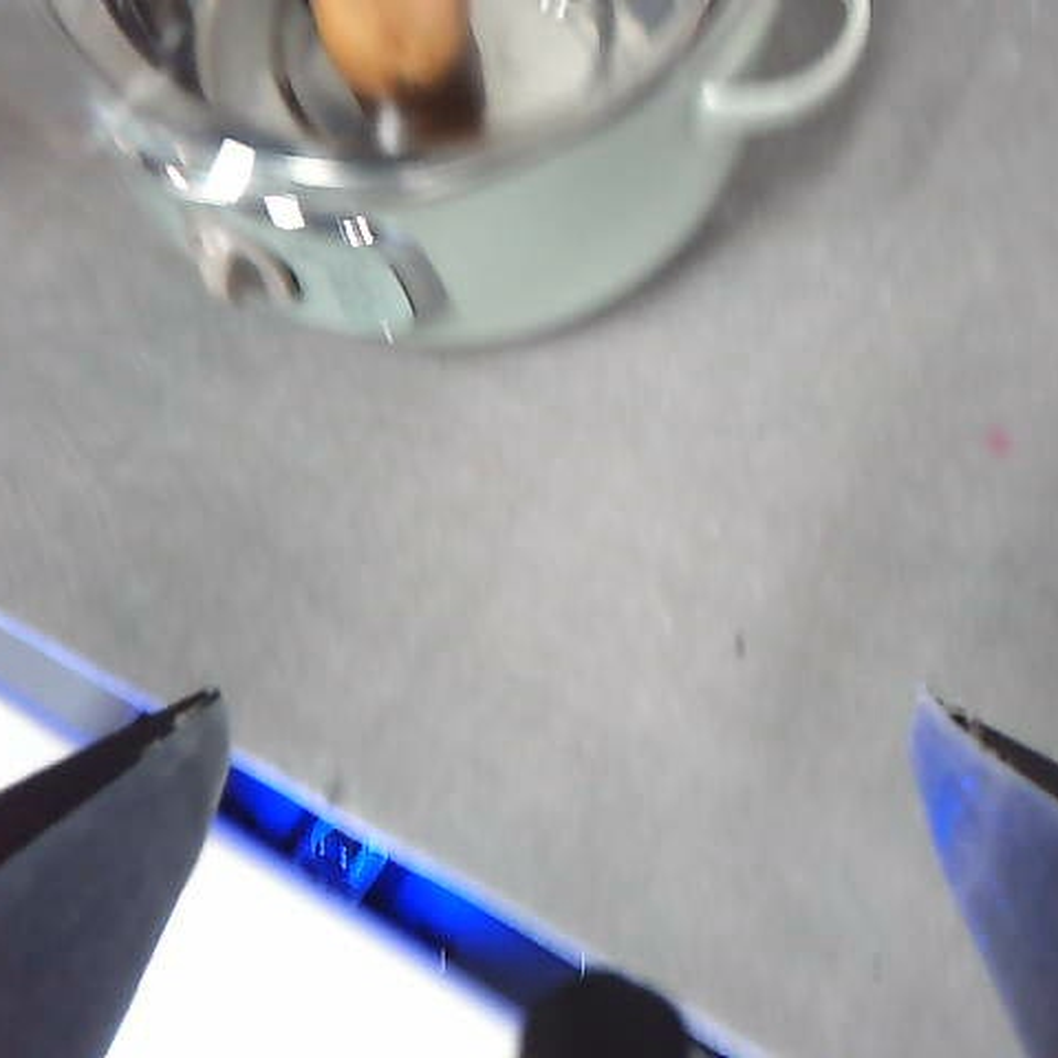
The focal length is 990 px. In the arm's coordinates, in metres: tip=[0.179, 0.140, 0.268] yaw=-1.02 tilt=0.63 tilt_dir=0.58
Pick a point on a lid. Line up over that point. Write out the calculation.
Lid: at (344, 93)
Where the gripper would land: (596, 783)
Offset right in the picture: about -0.101 m
Offset up in the picture: about 0.258 m
Picture right, in the arm's axes = (cos(yaw), sin(yaw)) = (cos(-1.02), sin(-1.02)) = (0.523, -0.852)
Picture up, in the arm's axes = (-sin(yaw), cos(yaw)) = (0.852, 0.523)
Move = offset right * picture right + offset up * picture up = -0.101 * (0.523, -0.852) + 0.258 * (0.852, 0.523) = (0.167, 0.221) m
Goal = tip + move = (0.179, 0.140) + (0.167, 0.221) = (0.346, 0.361) m
Length of the move = sqrt(0.167^2 + 0.221^2) = 0.277 m
Already lined up (within 0.02 m)? 0.277 >= 0.02, so no
